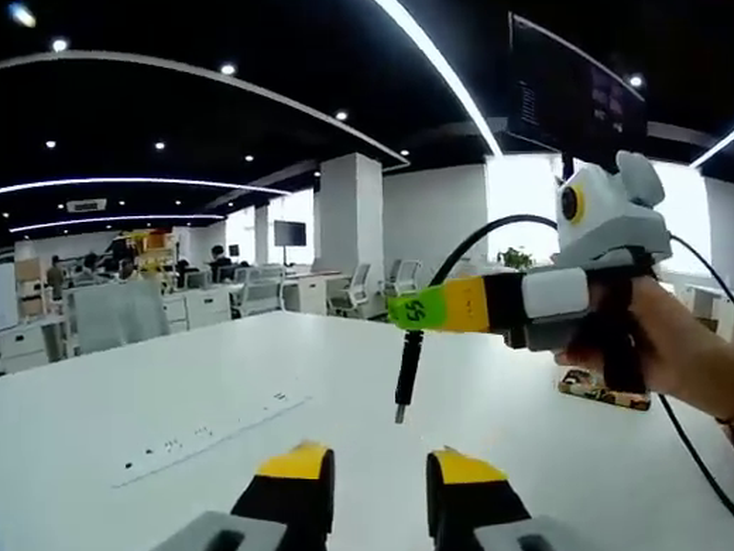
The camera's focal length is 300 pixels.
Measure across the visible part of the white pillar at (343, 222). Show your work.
Actual size ≈ 92.7 cm
Edges: (321, 223), (382, 222)
Size in pixels = √((382 - 321)² + (223 - 222)²) = 61 px
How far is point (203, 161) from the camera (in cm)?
385.7
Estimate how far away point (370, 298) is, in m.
4.336
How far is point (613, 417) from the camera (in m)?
0.259
